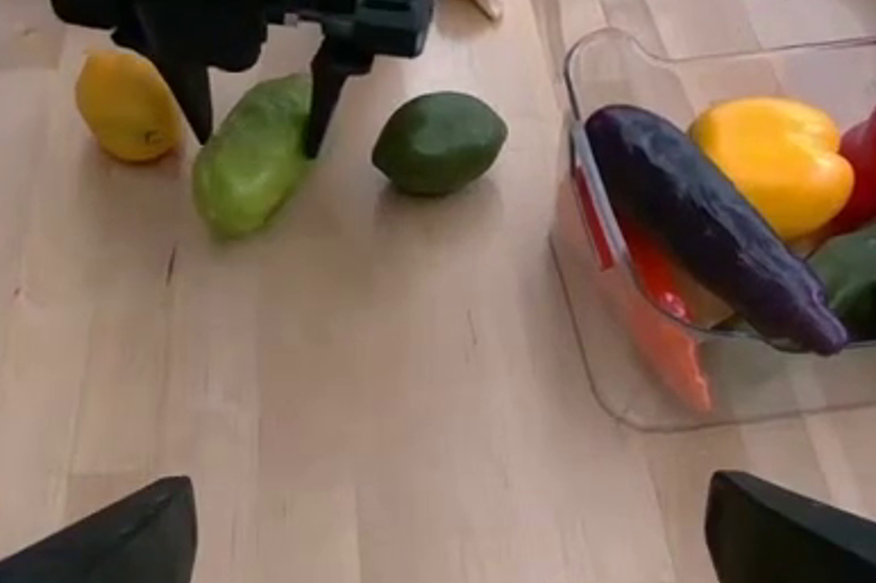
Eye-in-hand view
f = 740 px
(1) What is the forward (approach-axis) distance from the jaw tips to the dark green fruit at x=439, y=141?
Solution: The dark green fruit at x=439, y=141 is 323 millimeters ahead.
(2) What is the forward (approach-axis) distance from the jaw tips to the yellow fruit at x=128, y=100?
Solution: The yellow fruit at x=128, y=100 is 358 millimeters ahead.
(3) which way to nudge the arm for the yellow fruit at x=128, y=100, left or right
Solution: From what I can see, left.
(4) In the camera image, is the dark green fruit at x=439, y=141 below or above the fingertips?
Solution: In the camera image, the dark green fruit at x=439, y=141 is above the fingertips.
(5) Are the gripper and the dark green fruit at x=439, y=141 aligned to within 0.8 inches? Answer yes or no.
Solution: No
